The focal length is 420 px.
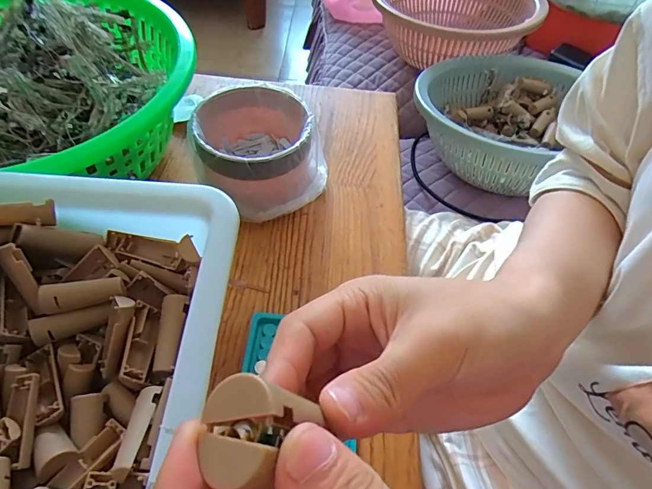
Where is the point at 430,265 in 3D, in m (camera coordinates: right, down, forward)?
(0.109, 0.022, 0.440)

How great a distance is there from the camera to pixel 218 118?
44.8 cm

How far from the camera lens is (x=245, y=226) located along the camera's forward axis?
429 millimetres

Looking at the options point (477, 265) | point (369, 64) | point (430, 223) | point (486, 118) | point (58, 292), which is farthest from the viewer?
point (369, 64)

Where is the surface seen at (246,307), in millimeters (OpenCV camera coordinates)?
(-72, 57, 383)

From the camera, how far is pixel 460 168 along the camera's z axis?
1.852 ft

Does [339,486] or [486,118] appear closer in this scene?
[339,486]

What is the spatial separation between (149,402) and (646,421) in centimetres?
24.7

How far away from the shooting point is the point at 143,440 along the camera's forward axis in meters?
0.23

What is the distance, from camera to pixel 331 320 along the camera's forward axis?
0.16 m

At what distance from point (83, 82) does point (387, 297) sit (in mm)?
346

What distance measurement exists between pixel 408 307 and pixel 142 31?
0.48 m

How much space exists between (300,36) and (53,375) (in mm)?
1725

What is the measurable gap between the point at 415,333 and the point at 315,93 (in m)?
0.49

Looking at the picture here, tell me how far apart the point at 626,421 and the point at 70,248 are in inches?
13.24

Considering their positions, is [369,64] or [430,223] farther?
[369,64]

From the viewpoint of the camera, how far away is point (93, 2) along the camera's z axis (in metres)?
0.47

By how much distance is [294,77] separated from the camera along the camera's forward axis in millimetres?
1586

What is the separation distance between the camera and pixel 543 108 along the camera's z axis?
0.62 metres

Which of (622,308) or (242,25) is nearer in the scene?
(622,308)

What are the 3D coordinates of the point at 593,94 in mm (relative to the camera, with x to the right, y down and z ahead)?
(169, -95, 266)

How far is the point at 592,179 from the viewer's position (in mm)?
275

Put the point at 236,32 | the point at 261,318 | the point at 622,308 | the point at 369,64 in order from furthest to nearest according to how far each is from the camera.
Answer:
the point at 236,32, the point at 369,64, the point at 261,318, the point at 622,308
